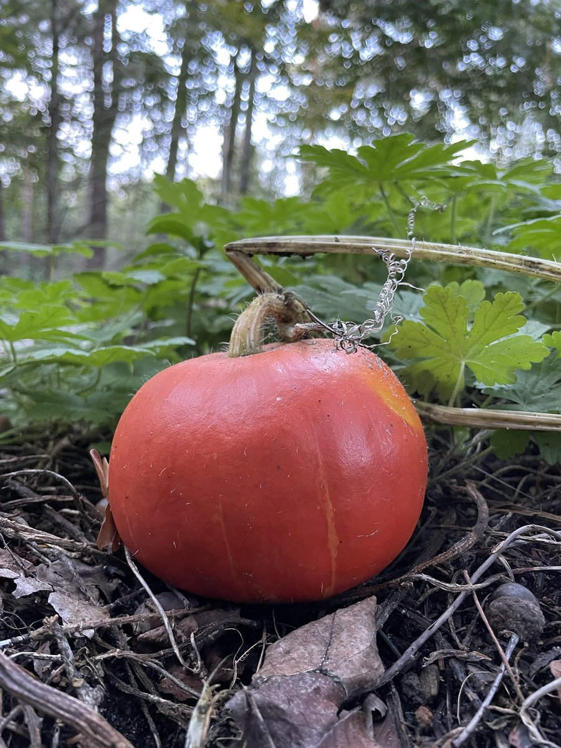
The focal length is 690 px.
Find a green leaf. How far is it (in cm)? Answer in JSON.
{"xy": [382, 161], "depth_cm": 43.6}
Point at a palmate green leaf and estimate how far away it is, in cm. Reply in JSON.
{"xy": [105, 353], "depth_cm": 43.2}
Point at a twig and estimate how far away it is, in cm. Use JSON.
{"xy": [158, 609], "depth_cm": 29.6}
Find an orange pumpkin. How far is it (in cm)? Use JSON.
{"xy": [268, 472], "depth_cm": 29.7}
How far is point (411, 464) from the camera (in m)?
0.322
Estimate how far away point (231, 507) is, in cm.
29.9
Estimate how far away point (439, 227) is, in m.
0.548
